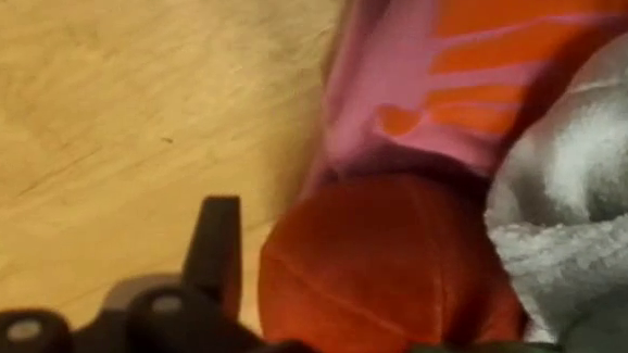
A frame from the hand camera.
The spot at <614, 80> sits 0.19 m from the camera.
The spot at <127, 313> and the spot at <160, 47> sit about 0.14 m from each other.
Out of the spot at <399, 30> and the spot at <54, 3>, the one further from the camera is the spot at <54, 3>.
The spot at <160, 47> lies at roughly 0.24 m from the camera.
